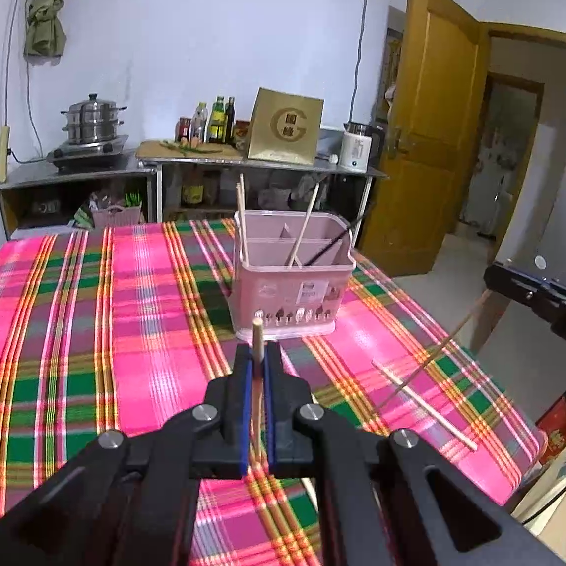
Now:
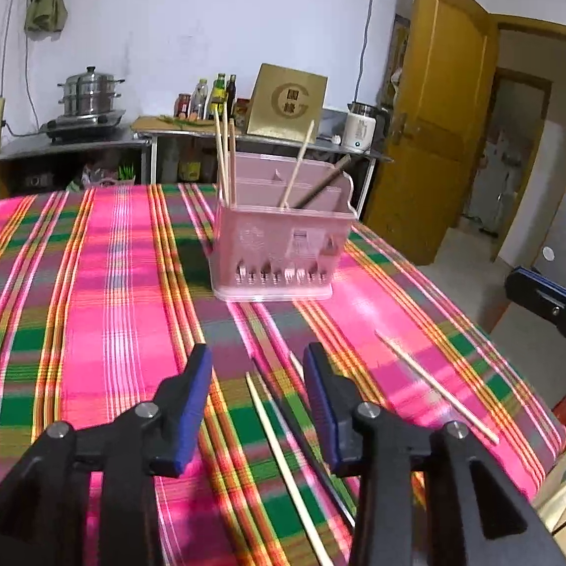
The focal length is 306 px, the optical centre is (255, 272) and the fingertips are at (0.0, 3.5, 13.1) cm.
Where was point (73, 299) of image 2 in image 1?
[114, 346]
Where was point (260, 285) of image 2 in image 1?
[275, 326]
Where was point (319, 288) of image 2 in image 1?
[324, 325]
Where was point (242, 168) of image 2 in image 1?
[254, 227]
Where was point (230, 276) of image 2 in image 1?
[249, 321]
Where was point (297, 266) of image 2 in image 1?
[306, 309]
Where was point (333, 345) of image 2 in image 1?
[337, 374]
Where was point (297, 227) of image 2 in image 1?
[305, 280]
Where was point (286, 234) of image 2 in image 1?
[296, 287]
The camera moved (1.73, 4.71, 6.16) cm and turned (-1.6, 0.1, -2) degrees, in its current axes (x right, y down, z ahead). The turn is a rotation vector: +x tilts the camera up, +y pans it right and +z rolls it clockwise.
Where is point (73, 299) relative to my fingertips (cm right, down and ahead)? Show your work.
Same point in image 1: (114, 346)
Lens distortion: too large to triangulate
Depth by eye ≈ 29.0 cm
Right of the camera ≈ -19.9 cm
Down from the camera ≈ 2.9 cm
Offset = (right, down, depth) − fingertips = (-19.9, 2.9, 29.0) − (0.0, 3.5, 13.1) = (-19.9, -0.6, 15.9) cm
Between the fingers? no
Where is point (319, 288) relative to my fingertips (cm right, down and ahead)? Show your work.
Same point in image 1: (324, 325)
Lens distortion: small
With the camera's turn undone = (324, 325) rotated by (1.6, -0.1, 2) degrees = (321, 319)
Disparity in y = 319 − 288 = 31 px
Pixels from centre = 319 − 272 = 47 px
Depth = (focal length × move down − pixels from centre × move ahead) / disparity = (306 × 4.71 − 47 × 6.16) / 31 = (1441.26 − 289.52) / 31 = 1151.74 / 31 = 37.2 cm
Right of the camera = (x − centre x) × depth / focal length = (319 − 255) × 37.2 / 306 = 7.8 cm
Down from the camera = (y − centre y) × depth / focal length = (288 − 272) × 37.2 / 306 = 1.9 cm
Offset = (right, down, depth) − fingertips = (7.8, 1.9, 37.2) − (0.0, 3.5, 13.1) = (7.8, -1.6, 24.1) cm
Between the fingers? no
